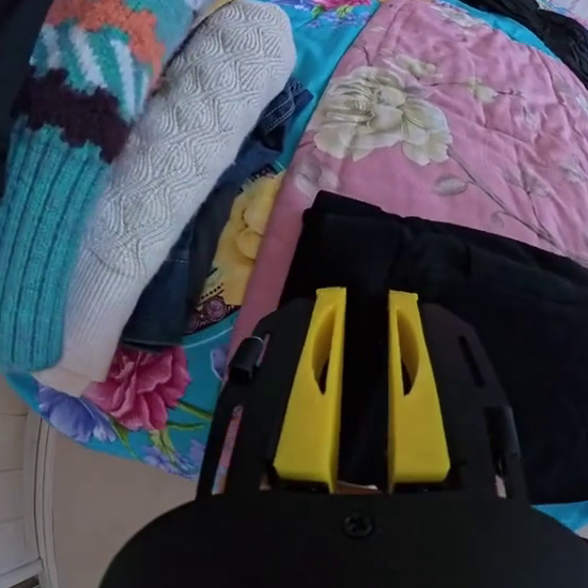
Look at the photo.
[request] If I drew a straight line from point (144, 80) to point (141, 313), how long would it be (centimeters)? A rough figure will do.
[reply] About 17 centimetres
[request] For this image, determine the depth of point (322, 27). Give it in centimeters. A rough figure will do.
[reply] About 48 centimetres
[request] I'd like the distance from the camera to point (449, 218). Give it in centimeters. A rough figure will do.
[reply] About 29 centimetres
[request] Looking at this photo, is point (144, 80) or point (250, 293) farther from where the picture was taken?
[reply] Point (250, 293)
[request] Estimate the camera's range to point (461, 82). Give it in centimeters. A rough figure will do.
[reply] About 40 centimetres
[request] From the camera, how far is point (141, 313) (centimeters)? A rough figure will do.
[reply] About 24 centimetres
